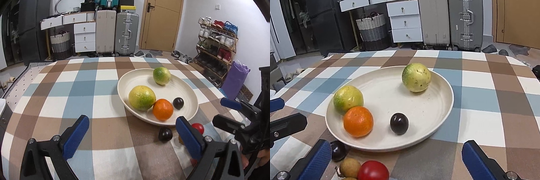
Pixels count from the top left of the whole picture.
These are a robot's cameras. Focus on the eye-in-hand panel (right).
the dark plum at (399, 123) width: 2.4cm
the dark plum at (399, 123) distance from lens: 19.4cm
